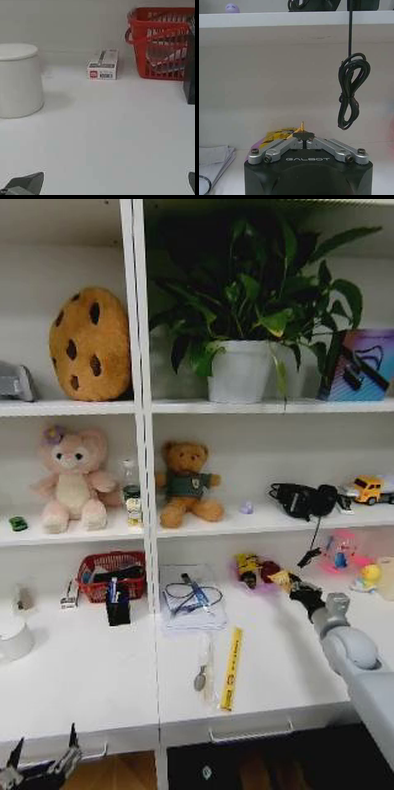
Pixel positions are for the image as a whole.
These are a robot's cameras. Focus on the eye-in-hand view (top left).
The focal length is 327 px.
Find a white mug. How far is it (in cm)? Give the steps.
Location: (11, 79)
Edges: (8, 43), (8, 118)
Apparent size = 118 − 43 = 75 px
Actual size ≈ 11.8 cm
Distance from the camera = focal length × actual size / apparent size = 327 × 11.8 / 75 = 51.4 cm
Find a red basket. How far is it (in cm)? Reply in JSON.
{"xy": [164, 41], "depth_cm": 59.5}
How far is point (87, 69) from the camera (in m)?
0.645
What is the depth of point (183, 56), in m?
0.611
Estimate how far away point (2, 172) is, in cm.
37.5
